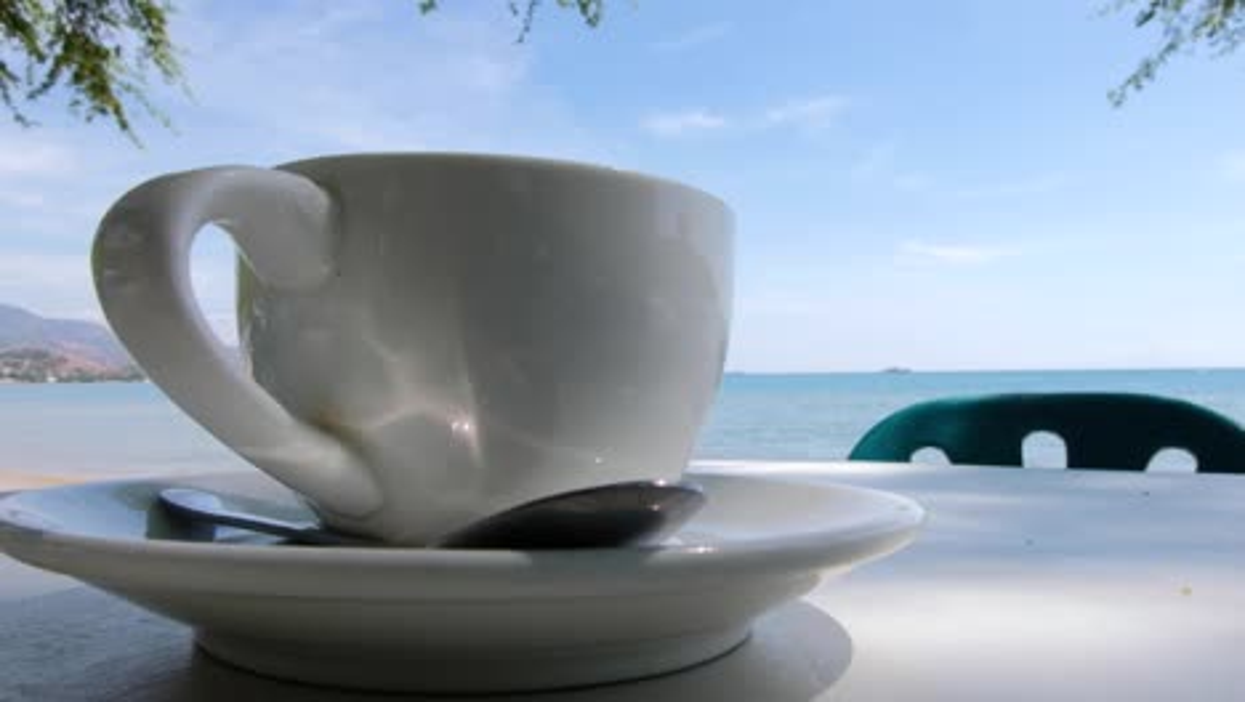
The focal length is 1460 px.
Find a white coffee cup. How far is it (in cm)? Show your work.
Pixel: (434, 325)
Opposite edges: (105, 309), (722, 341)
Span in pixels = sqrt((722 - 105)**2 + (341 - 309)**2) = 618 px
Physical span ~ 11.1 cm
Distance = focal length * physical span / span in pixels = 1460 * 11.1 / 618 = 26.2 cm
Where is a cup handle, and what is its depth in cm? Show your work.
Pixel: (184, 333)
Opposite edges: (166, 176), (328, 511)
Span in pixels = sqrt((328 - 166)**2 + (511 - 176)**2) = 372 px
Physical span ~ 6.0 cm
Distance = focal length * physical span / span in pixels = 1460 * 6.0 / 372 = 23.5 cm
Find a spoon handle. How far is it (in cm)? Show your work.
Pixel: (248, 519)
Opposite edges: (160, 498), (373, 543)
Span in pixels = sqrt((373 - 160)**2 + (543 - 498)**2) = 218 px
Physical span ~ 4.4 cm
Distance = focal length * physical span / span in pixels = 1460 * 4.4 / 218 = 29.5 cm
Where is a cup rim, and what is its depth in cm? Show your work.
Pixel: (509, 158)
Opposite edges: (280, 163), (732, 211)
Span in pixels = sqrt((732 - 280)**2 + (211 - 163)**2) = 455 px
Physical span ~ 8.2 cm
Distance = focal length * physical span / span in pixels = 1460 * 8.2 / 455 = 26.3 cm
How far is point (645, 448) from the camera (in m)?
0.277
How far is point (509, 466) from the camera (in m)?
0.264
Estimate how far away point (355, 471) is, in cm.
26.0
